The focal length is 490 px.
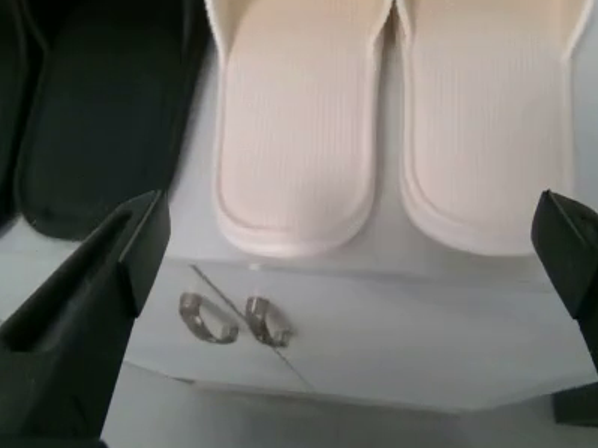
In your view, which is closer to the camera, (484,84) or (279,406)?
(484,84)

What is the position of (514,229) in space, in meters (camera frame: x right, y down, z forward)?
(0.102, 0.003, 0.226)

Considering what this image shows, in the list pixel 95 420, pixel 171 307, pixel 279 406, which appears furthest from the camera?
pixel 279 406

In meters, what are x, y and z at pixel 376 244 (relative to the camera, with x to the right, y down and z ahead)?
(0.037, 0.010, 0.230)

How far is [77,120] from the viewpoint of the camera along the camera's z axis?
0.832 ft

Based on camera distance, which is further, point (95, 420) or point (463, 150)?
point (463, 150)

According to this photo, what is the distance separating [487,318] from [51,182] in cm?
24.4

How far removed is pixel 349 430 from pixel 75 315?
3.191ft

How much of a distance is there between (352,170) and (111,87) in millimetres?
134

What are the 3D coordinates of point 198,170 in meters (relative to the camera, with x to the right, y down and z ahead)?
(-0.052, -0.028, 0.255)

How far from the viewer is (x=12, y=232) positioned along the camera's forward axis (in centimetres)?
25.3

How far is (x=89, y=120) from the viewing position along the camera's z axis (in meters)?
0.25

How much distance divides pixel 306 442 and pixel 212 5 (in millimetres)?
903

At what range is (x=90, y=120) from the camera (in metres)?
0.25

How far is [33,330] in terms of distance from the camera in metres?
0.08

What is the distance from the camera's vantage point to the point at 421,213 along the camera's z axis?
22.8 centimetres

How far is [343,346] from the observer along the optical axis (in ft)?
1.33

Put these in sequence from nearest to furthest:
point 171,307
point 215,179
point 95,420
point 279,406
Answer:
point 95,420
point 215,179
point 171,307
point 279,406

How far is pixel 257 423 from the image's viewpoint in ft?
3.24

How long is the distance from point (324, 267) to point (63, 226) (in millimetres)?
127

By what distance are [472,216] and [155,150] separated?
15.8cm

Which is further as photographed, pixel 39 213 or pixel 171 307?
pixel 171 307

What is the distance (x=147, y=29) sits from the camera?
0.27 meters
